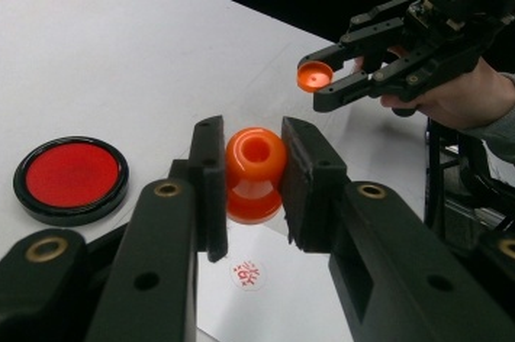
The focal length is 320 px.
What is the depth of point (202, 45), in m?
0.379
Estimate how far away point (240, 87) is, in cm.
33.6
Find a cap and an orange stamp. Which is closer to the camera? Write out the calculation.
Cap: at (315, 76), depth ≈ 23.5 cm
Orange stamp: at (254, 174), depth ≈ 9.9 cm
Depths: 9.9 < 23.5
Closer: orange stamp
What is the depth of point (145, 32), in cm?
37.1
